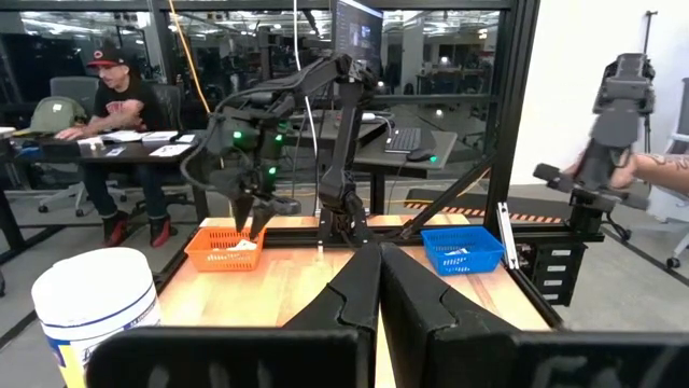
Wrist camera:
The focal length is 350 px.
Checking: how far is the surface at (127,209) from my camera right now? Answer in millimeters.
Depth: 2734mm.
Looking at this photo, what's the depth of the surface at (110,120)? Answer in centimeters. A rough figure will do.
Somewhere near 219cm.
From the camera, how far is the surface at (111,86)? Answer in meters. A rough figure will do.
2.15m, roughly.
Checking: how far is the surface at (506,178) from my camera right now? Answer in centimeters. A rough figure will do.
Around 75cm.
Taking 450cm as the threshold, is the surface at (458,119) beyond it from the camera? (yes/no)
No.
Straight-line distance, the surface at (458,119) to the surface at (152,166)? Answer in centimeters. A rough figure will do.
About 274cm, straight-line.
